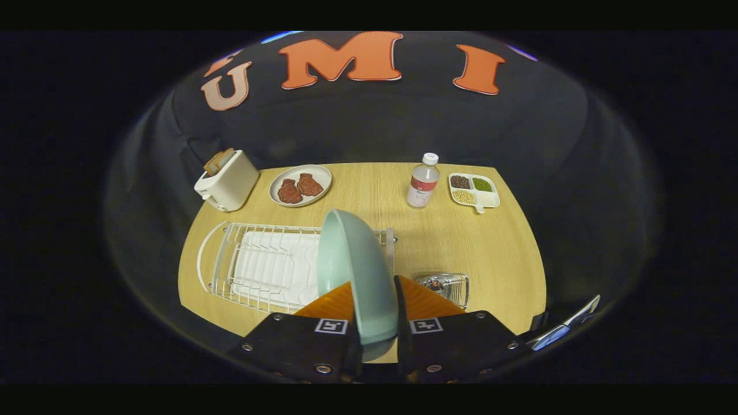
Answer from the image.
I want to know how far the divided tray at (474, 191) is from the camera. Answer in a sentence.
The camera sees the divided tray at (474, 191) at a depth of 49.3 cm.
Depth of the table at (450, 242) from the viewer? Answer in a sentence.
The table at (450, 242) appears at a camera distance of 43.2 cm.
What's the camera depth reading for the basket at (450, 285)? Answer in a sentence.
The photo places the basket at (450, 285) at a depth of 34.6 cm.
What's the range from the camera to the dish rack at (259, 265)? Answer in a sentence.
The camera is separated from the dish rack at (259, 265) by 39.1 cm.
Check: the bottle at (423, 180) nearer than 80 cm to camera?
Yes.
